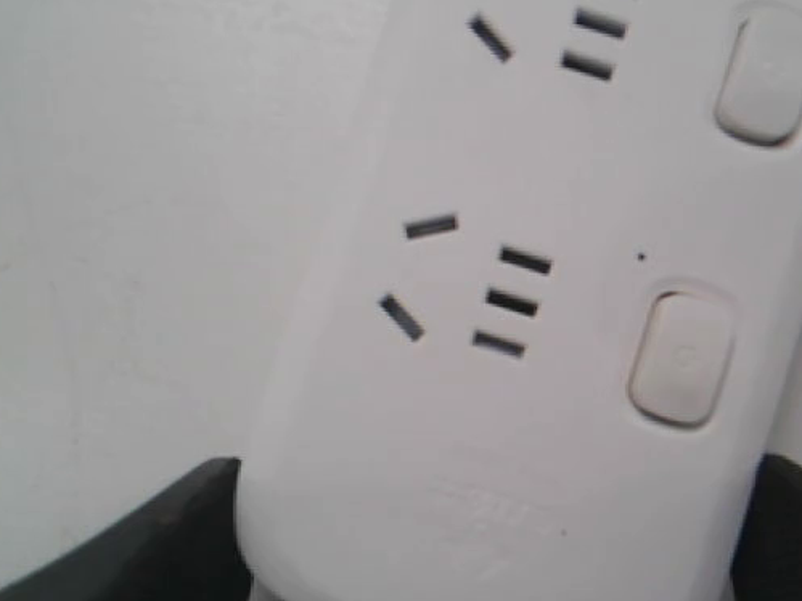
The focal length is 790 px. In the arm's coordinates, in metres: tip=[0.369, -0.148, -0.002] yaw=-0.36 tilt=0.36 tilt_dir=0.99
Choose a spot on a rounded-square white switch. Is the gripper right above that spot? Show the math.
Rounded-square white switch: pixel (688, 338)
Where the gripper would land: (498, 546)
Offset right in the picture ≈ 0.026 m
Offset up in the picture ≈ 0.031 m
Picture right, in the arm's axes = (cos(yaw), sin(yaw)) = (cos(-0.36), sin(-0.36)) = (0.936, -0.352)
Picture up, in the arm's axes = (-sin(yaw), cos(yaw)) = (0.352, 0.936)
Move = offset right * picture right + offset up * picture up = 0.026 * (0.936, -0.352) + 0.031 * (0.352, 0.936) = (0.035, 0.020) m
Target = tip + move = (0.369, -0.148) + (0.035, 0.020) = (0.404, -0.128) m
Length of the move = sqrt(0.035^2 + 0.020^2) = 0.040 m
Lined up (within 0.02 m)? 0.040 >= 0.02, so no
